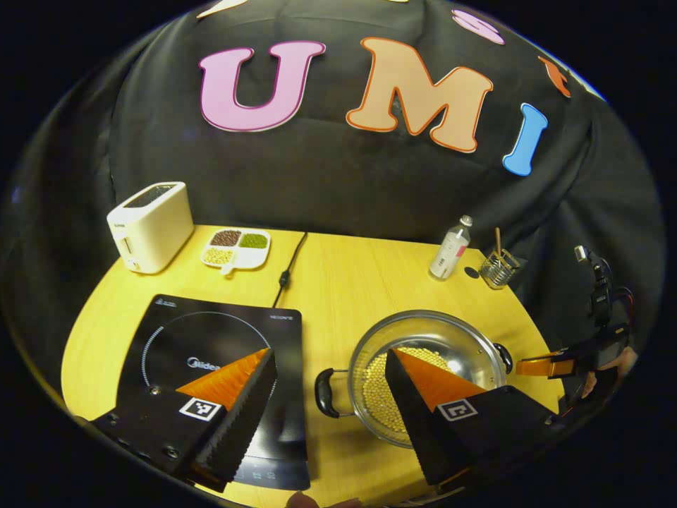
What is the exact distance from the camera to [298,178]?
503 mm

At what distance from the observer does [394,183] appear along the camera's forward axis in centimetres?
52.4

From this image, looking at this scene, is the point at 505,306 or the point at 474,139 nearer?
the point at 474,139

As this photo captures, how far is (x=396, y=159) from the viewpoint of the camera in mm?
477

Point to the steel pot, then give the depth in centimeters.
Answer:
(429, 346), 33.5 centimeters

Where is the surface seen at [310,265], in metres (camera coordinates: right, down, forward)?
(-0.063, 0.030, 0.506)

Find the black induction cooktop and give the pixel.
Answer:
(211, 352)

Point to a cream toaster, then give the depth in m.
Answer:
(151,226), 0.322 m

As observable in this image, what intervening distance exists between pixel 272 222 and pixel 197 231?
0.215 metres

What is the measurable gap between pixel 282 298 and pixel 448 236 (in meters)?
0.398

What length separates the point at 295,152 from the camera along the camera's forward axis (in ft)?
1.501

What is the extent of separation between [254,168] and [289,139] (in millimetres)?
117

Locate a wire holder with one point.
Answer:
(498,269)

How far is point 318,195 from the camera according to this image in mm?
540

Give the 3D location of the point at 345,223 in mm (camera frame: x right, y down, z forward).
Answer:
(18, -94, 601)

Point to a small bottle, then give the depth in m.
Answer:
(450,249), 0.477 m

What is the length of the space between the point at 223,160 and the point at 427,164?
19.48 inches

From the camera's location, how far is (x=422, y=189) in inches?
21.13

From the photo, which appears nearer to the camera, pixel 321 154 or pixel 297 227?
pixel 321 154

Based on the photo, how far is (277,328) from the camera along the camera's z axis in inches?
11.93

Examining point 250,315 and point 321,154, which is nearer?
point 250,315

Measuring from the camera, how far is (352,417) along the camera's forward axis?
0.777 ft
